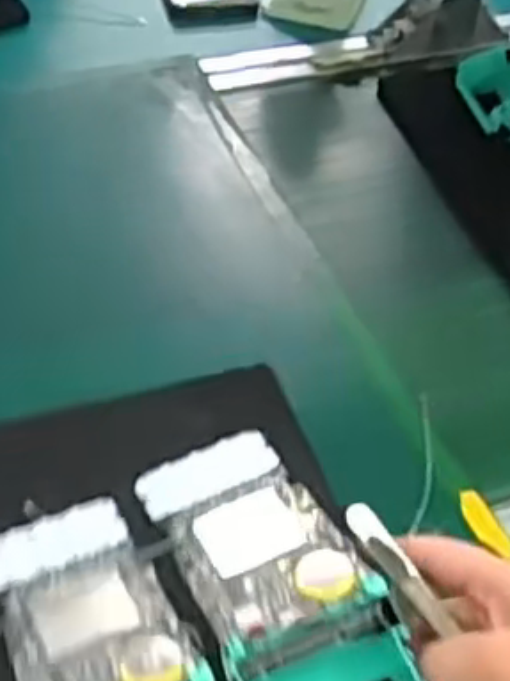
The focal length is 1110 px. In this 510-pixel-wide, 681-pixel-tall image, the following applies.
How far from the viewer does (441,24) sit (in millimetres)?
893

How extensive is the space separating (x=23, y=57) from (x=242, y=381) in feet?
1.342

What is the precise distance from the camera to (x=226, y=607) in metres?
0.453

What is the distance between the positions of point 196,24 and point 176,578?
593 mm

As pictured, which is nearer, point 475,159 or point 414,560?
point 414,560

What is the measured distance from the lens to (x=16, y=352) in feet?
2.241

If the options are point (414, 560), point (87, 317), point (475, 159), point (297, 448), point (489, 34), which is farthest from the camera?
point (489, 34)

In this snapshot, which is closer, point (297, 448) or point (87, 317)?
point (297, 448)

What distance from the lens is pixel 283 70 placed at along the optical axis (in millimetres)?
875

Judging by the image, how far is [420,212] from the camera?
804 mm

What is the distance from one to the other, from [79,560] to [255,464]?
0.095 meters

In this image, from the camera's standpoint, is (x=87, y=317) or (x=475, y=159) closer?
(x=87, y=317)

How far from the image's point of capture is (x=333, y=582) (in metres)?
0.450

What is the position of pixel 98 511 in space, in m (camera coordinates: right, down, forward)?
(-0.075, 0.081, 0.526)

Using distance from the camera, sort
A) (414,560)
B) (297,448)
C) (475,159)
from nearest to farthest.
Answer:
(414,560) → (297,448) → (475,159)

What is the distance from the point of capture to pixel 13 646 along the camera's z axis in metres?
0.451

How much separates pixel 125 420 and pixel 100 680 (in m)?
0.177

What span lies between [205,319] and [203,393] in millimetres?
99

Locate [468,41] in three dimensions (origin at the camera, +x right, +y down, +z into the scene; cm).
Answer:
(17.1, -24.0, 89.6)

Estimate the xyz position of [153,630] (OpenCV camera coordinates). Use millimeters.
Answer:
(-41, 117, 446)

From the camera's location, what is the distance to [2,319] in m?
0.711

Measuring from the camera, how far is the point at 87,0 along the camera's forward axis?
93.4 centimetres

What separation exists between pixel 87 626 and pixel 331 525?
112mm
